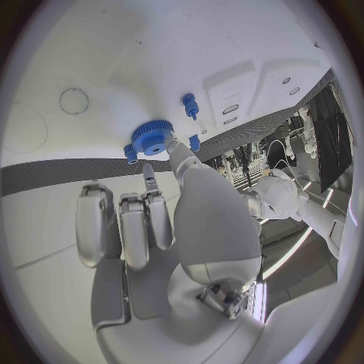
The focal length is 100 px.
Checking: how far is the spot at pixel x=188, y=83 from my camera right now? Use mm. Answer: 79 millimetres
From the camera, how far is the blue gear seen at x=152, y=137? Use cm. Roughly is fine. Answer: 13 centimetres
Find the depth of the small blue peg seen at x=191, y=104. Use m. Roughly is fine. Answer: 0.09 metres
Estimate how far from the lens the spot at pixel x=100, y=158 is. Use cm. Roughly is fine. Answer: 15 centimetres
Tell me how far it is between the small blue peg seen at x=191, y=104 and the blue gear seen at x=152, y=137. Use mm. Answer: 60 millimetres
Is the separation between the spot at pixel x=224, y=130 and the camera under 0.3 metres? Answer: yes
